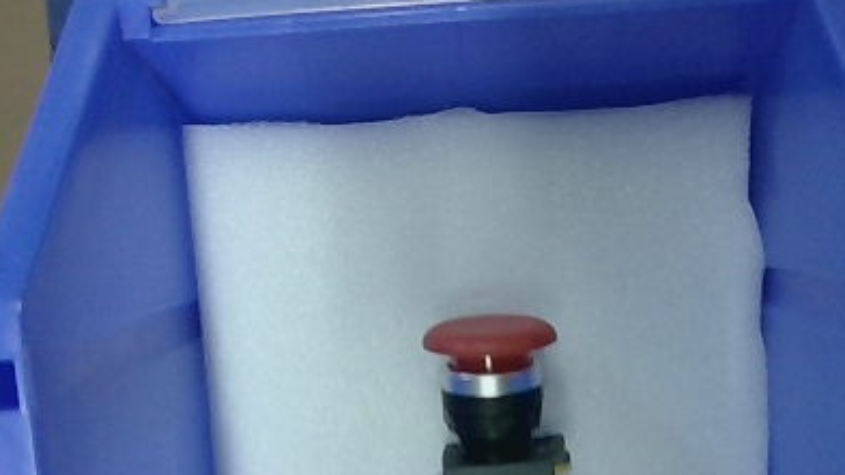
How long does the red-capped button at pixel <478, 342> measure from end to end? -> 0.036 metres.
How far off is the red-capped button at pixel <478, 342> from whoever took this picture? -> 0.273 metres.
